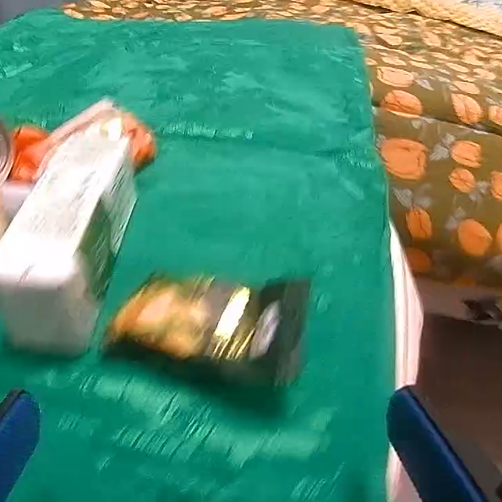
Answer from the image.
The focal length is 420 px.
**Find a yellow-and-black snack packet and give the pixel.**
(210,326)

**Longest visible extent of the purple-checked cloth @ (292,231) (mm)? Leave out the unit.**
can't see any purple-checked cloth

